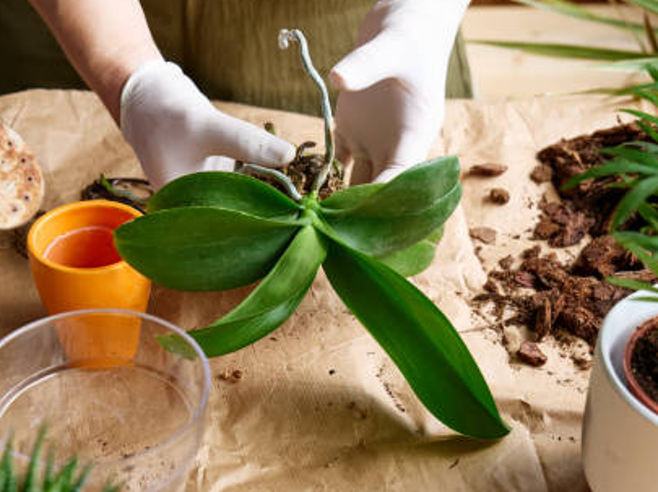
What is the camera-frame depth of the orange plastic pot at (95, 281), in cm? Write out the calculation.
Opposite edges: (88, 200), (88, 368)
Actual size parallel to the image plane ~ 14.8 cm
Size in pixels = 368 - 200 = 168 px
Focal length ~ 930 px
Depth = focal length * actual size / size in pixels = 930 * 14.8 / 168 = 81.9 cm
